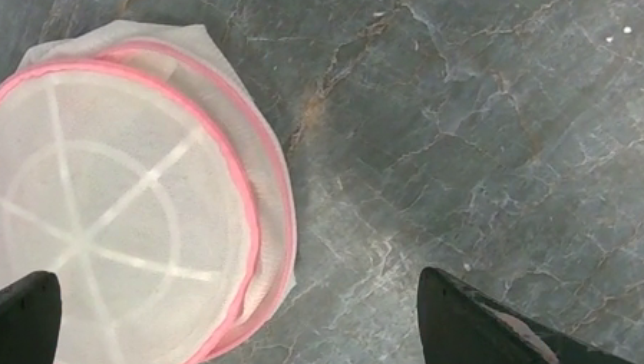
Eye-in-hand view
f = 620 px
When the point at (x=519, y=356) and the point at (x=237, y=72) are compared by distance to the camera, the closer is the point at (x=519, y=356).
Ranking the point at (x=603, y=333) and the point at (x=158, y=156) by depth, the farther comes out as the point at (x=603, y=333).
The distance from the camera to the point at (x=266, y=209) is 0.268 m.
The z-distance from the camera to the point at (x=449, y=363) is 0.127 m.
